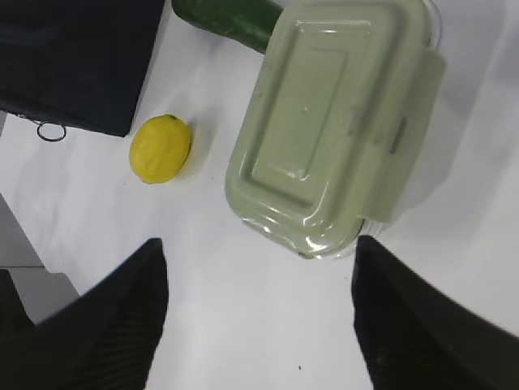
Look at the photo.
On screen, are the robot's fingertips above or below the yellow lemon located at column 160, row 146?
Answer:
Below
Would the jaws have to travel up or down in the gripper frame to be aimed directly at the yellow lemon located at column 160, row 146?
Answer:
Down
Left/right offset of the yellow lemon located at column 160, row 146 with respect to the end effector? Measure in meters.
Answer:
Left 0.083 m
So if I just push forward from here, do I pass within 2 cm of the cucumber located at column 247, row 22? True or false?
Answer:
False
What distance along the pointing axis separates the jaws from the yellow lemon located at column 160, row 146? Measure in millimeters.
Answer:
242 mm
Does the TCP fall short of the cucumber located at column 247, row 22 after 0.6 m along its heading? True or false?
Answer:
False
